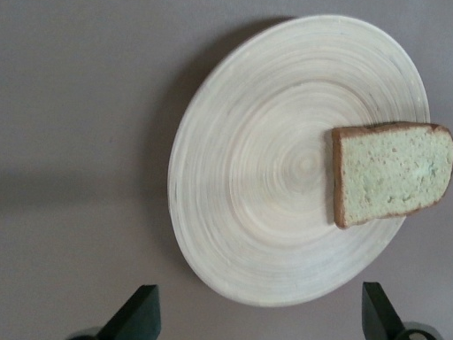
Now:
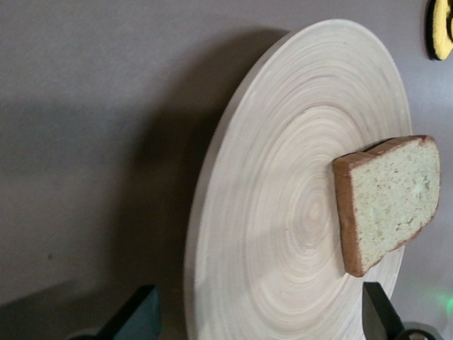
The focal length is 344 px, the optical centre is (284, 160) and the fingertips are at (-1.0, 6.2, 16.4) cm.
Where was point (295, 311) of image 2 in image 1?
[274, 232]
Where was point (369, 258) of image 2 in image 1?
[353, 216]
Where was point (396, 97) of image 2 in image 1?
[412, 85]
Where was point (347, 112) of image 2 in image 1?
[353, 91]
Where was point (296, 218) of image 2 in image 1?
[285, 165]
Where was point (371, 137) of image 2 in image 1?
[381, 117]
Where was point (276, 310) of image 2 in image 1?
[254, 224]
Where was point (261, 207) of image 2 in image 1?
[248, 147]
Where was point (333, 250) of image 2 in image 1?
[324, 201]
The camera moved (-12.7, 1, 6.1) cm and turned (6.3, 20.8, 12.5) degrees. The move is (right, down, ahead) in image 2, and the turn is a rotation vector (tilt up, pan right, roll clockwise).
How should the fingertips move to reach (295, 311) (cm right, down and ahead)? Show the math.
Match in image 1: (274, 232)
Lens distortion: small
Without the rotation = (274, 232) rotated by (-6.3, -20.8, -12.5) degrees = (163, 295)
Disparity in x = 163 − 295 = -132 px
Pixels from centre = 163 − 284 = -121 px
Depth = (focal length × move right − pixels from centre × move ahead) / disparity = (344 × (-12.7) − (-121) × 6.1) / (-132) = (-4368.8 − (-738.1)) / (-132) = -3630.7 / (-132) = 27.5 cm
Right of the camera = (x − centre x) × depth / focal length = (295 − 284) × 27.5 / 344 = 0.9 cm
Down from the camera = (y − centre y) × depth / focal length = (311 − 160) × 27.5 / 344 = 12.1 cm
Offset = (right, down, depth) − fingertips = (0.9, 12.1, 27.5) − (-1.0, 6.2, 16.4) = (1.9, 5.9, 11.1) cm
Would the fingertips close on that exact spot? no
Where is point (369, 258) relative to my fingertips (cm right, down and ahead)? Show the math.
Match in image 1: (353, 216)
Lens distortion: small
Without the rotation = (353, 216) rotated by (-6.3, -20.8, -12.5) degrees = (243, 252)
Disparity in x = 243 − 369 = -126 px
Pixels from centre = 243 − 284 = -41 px
Depth = (focal length × move right − pixels from centre × move ahead) / disparity = (344 × (-12.7) − (-41) × 6.1) / (-126) = (-4368.8 − (-250.1)) / (-126) = -4118.7 / (-126) = 32.7 cm
Right of the camera = (x − centre x) × depth / focal length = (369 − 284) × 32.7 / 344 = 8.1 cm
Down from the camera = (y − centre y) × depth / focal length = (258 − 160) × 32.7 / 344 = 9.3 cm
Offset = (right, down, depth) − fingertips = (8.1, 9.3, 32.7) − (-1.0, 6.2, 16.4) = (9.1, 3.1, 16.3) cm
Would the fingertips close on that exact spot? no
